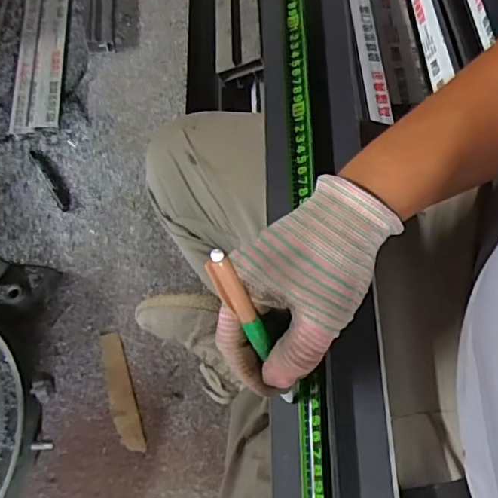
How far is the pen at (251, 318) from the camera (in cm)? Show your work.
Edges: (210, 252), (292, 402)
Actual size across the line of sight ≈ 10.3 cm
Size in the image = √((292 − 210)² + (402 − 252)²) = 171 px
Focal length ≈ 510 px
Depth = focal length × actual size / size in the image = 510 × 10.3 / 171 = 30.7 cm
